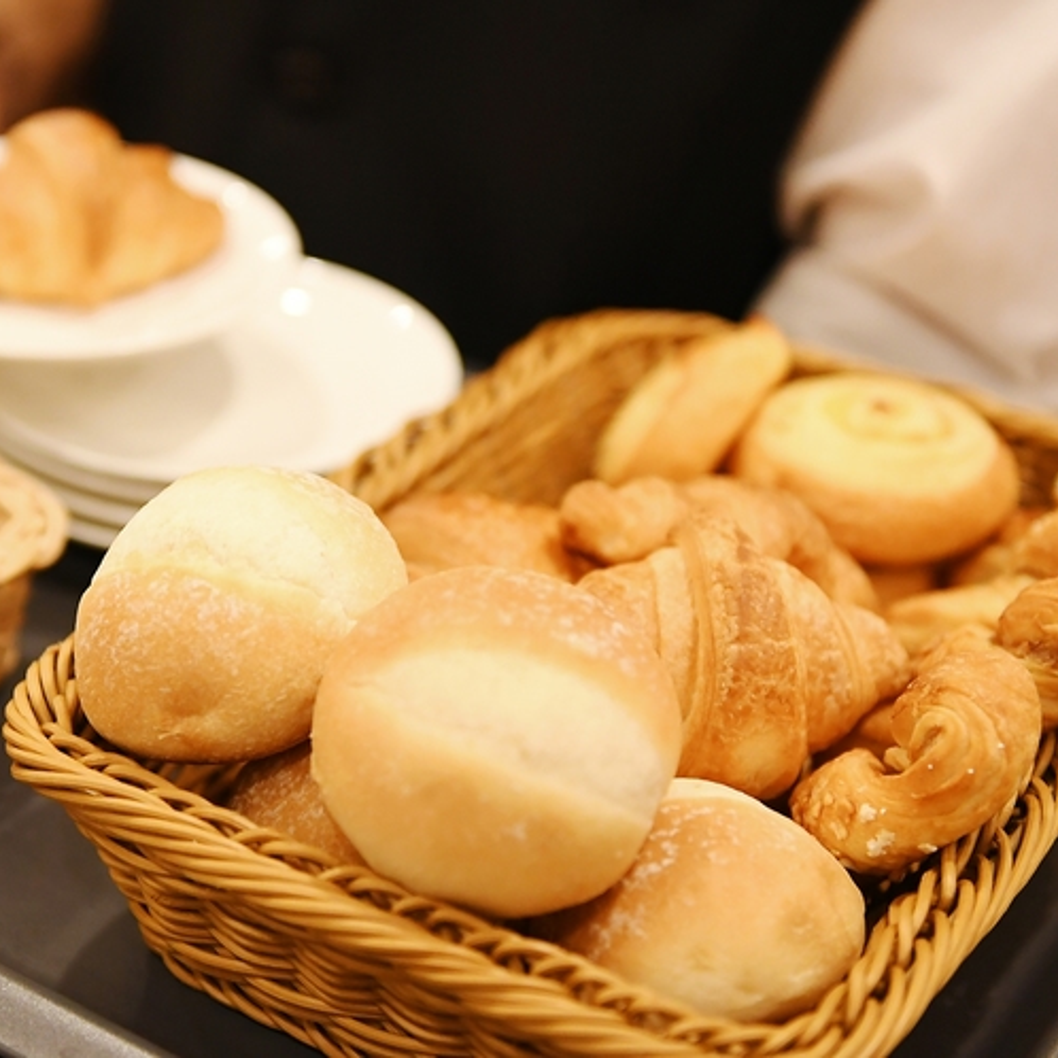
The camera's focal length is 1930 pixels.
Set the gripper width for the white bread roll at (498,740): how wide is it (meters)? Digits only.
0.073
distance from camera to the white plate at (234,389) (meters)? Digits only.
0.627
Range to the white bread roll at (498,740) (meters)? Digits only.
0.384
Along whichever side is longest, how long is the glazed danish pastry at (884,464) (meters)? Digits only.
0.079
How far are the croissant at (60,219) and the glazed danish pastry at (884,464) from each other (meters)? Digits only.
0.259
